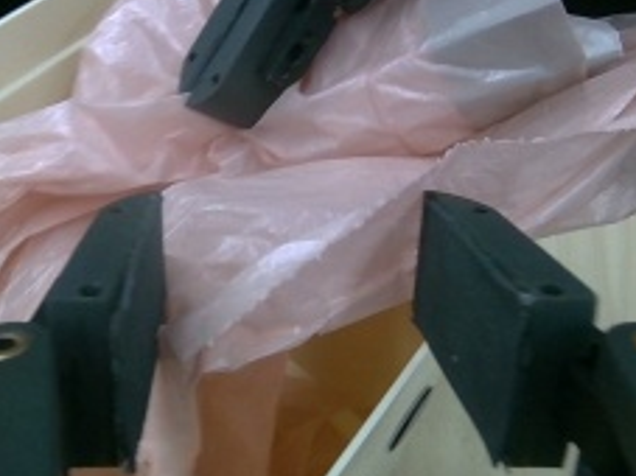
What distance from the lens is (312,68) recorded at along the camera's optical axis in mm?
152

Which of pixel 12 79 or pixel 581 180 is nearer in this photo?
pixel 581 180

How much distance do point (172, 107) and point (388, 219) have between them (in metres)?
0.081

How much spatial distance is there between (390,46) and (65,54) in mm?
123

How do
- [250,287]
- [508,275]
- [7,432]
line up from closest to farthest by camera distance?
[7,432], [508,275], [250,287]

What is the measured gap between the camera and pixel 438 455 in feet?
1.328

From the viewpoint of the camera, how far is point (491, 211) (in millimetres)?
97

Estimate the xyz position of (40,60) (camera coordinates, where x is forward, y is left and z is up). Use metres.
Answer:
(0.196, 0.096, 0.062)

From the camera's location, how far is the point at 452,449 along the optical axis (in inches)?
16.01

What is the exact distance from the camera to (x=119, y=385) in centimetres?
7.3

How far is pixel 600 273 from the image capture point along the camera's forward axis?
0.492m

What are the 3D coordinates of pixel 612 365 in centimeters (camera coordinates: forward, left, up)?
(7.0, -3.1, -1.3)

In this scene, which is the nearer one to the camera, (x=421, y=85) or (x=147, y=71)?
(x=421, y=85)

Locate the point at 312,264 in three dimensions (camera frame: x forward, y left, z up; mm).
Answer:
(107, 1, -5)

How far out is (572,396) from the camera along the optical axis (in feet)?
0.253

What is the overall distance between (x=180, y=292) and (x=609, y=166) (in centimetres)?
8.7

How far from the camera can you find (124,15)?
182mm

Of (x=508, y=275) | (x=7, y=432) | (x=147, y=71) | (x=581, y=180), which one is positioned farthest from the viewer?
(x=147, y=71)

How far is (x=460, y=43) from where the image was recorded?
139 millimetres

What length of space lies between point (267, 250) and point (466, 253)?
38mm

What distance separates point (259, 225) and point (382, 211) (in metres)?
0.024

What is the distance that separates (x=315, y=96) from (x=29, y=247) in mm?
92

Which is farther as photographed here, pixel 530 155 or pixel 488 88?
pixel 488 88
